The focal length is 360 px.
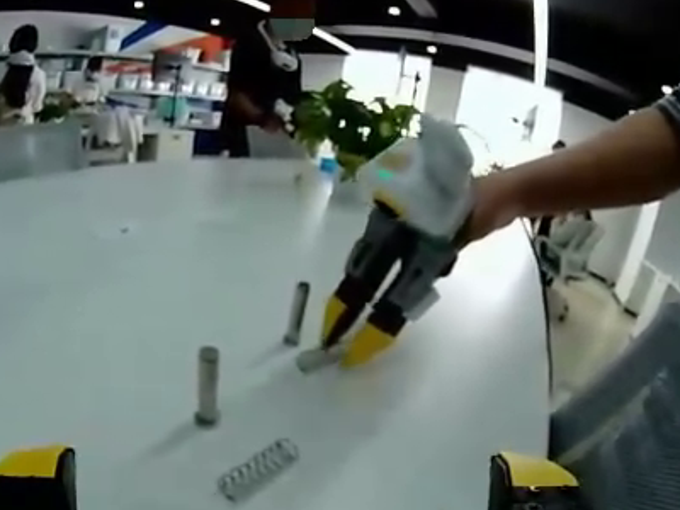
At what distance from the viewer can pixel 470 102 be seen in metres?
4.714

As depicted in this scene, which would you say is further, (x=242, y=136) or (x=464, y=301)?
(x=242, y=136)

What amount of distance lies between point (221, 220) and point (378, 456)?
494 millimetres

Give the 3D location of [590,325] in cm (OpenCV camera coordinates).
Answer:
(257.6, 62.4, 296.7)

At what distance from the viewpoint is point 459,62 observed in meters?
4.685

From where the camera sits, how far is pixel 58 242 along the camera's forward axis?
392 millimetres

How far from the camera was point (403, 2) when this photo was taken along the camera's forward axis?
408.3 cm

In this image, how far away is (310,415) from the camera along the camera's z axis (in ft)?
0.764

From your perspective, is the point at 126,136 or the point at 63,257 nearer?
the point at 63,257

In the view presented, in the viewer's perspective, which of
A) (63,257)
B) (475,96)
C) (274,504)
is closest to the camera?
(274,504)

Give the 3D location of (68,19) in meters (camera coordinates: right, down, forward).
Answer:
(-3.510, -3.437, 3.102)

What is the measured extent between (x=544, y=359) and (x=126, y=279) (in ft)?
1.643

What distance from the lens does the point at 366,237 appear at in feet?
1.003

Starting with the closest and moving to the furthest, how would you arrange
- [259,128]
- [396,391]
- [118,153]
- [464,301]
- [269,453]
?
[269,453]
[396,391]
[464,301]
[259,128]
[118,153]

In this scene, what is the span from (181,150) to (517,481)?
3296 mm

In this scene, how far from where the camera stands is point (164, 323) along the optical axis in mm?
289

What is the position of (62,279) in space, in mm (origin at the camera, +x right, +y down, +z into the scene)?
(-303, 20, 311)

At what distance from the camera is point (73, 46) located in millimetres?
3380

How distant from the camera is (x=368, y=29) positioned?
4.919 metres

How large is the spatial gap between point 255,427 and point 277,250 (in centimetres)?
32.8

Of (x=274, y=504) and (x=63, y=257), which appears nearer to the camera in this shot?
(x=274, y=504)

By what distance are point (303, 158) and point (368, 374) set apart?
143.4 centimetres

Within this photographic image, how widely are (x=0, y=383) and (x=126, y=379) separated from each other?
4.15 inches
